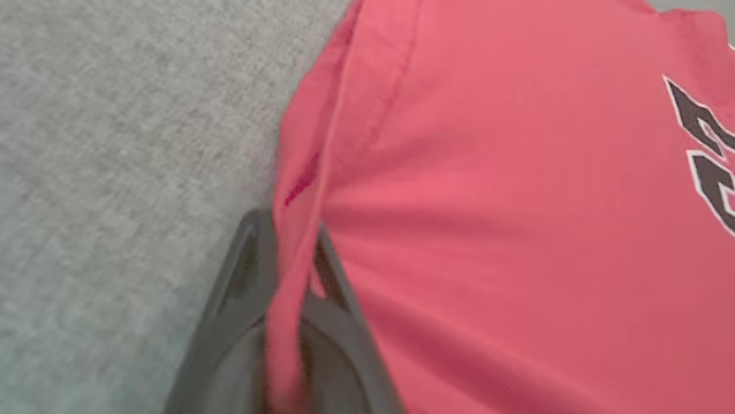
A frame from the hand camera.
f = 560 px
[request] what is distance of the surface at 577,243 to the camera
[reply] Looks like 6.1 in.
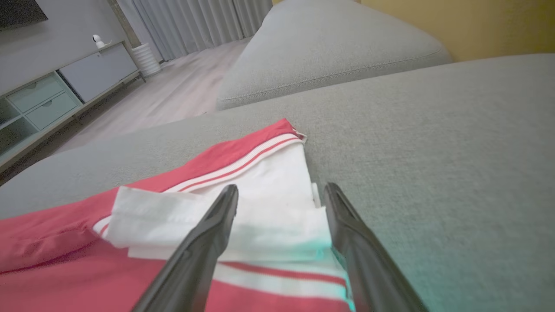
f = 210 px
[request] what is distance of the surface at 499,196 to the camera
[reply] Looks like 4.9 in.
